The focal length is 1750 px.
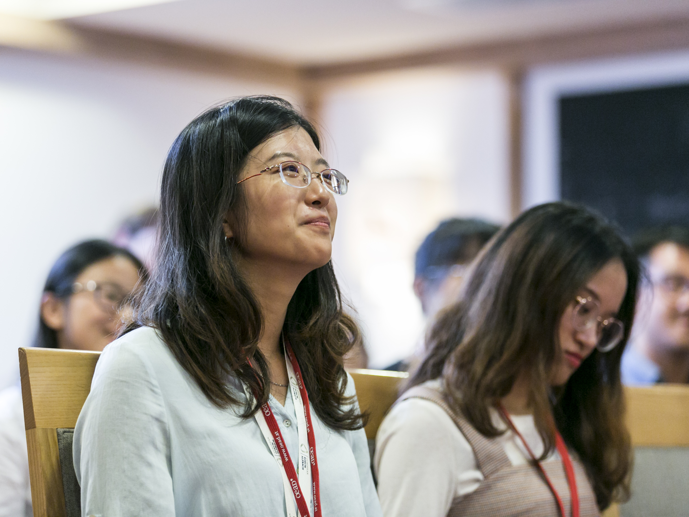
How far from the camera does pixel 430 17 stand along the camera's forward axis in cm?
959

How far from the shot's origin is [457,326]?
4.25 metres

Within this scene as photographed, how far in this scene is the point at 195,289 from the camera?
9.56 feet

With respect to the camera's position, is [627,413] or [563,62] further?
[563,62]

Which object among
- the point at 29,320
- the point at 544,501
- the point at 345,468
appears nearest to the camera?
the point at 345,468

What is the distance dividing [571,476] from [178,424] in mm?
1546

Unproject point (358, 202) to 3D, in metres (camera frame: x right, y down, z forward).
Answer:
(0.09, -0.37, 11.45)

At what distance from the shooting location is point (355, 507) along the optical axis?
3.17m

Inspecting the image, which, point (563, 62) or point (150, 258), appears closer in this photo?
point (150, 258)

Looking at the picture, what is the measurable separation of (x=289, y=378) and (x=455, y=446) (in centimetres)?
69

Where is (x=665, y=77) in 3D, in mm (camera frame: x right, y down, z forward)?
(1789, -1008, 9781)

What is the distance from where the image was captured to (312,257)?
3004mm

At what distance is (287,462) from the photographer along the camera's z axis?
2949mm

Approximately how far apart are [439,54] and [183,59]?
5.20 feet

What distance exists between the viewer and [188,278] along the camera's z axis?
9.64ft

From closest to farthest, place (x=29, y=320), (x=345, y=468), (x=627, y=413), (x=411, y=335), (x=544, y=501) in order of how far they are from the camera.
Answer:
(x=345, y=468) < (x=544, y=501) < (x=627, y=413) < (x=29, y=320) < (x=411, y=335)

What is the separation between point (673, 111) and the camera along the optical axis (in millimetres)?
9734

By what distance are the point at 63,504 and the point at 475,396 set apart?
1.24 meters

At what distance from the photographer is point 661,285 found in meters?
6.78

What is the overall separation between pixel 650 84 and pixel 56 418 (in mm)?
7295

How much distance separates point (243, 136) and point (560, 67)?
7.39 m

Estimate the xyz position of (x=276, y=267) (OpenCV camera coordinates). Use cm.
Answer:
(-12, 2, 306)

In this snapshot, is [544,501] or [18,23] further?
[18,23]
